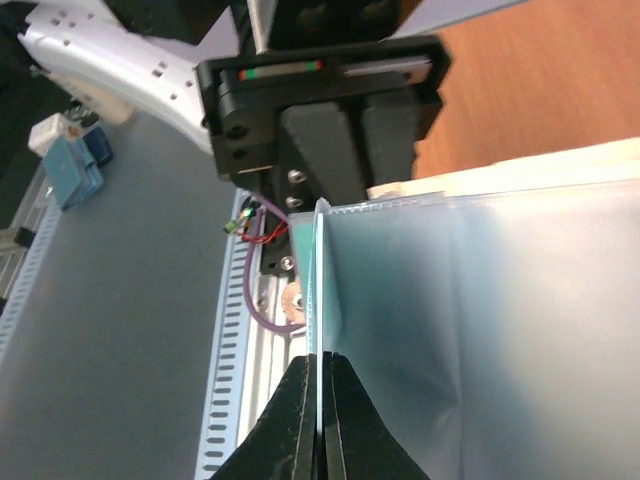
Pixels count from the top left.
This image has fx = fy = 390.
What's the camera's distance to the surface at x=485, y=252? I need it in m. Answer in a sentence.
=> The range from the camera to the surface at x=485, y=252 is 0.084 metres.
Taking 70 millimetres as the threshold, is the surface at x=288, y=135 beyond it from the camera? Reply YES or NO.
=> YES
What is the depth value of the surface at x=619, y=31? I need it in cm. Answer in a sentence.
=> The surface at x=619, y=31 has a depth from the camera of 41.4 centimetres.
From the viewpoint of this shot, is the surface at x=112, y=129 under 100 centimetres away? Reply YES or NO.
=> YES
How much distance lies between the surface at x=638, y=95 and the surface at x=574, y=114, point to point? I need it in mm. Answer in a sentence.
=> From the surface at x=638, y=95 to the surface at x=574, y=114 it is 55 millimetres.
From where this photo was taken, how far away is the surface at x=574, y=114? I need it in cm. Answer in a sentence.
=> The z-distance from the camera to the surface at x=574, y=114 is 38.7 centimetres.
